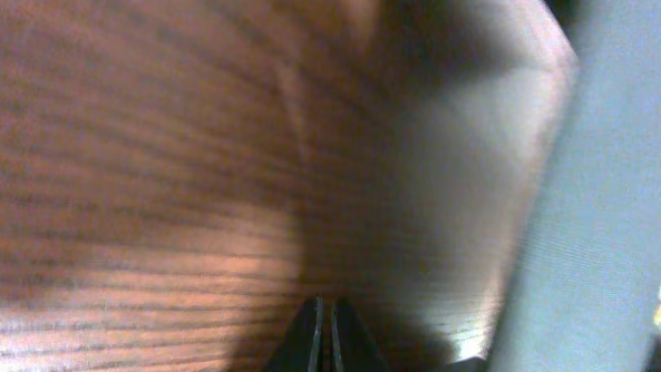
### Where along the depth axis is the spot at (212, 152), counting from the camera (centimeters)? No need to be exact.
11 cm

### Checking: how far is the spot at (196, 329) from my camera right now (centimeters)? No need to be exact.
12 cm

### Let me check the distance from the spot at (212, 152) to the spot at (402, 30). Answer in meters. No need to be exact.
0.10 m

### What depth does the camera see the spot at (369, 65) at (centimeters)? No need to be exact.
14 cm

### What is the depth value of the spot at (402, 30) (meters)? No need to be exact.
0.15 m

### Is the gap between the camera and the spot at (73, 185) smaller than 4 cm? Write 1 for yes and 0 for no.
0

